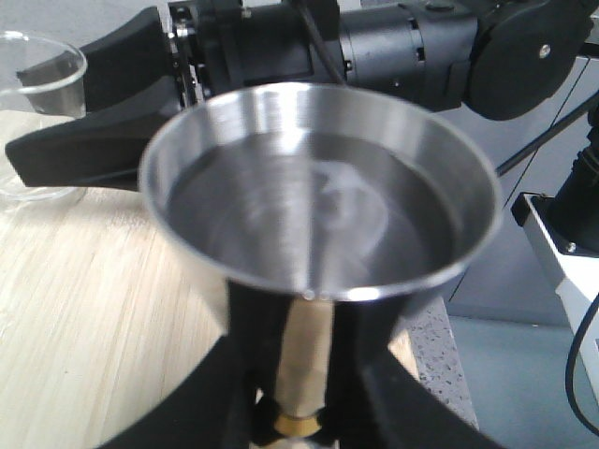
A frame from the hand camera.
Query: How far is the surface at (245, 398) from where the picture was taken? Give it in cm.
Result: Approximately 7.6 cm
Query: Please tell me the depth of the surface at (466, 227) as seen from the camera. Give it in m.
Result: Approximately 0.090 m
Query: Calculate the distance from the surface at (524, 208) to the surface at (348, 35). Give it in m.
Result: Approximately 0.360 m
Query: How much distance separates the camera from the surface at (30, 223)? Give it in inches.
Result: Approximately 8.6 in
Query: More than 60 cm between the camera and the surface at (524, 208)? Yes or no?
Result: No
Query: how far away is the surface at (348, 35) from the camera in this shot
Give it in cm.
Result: Approximately 20.5 cm
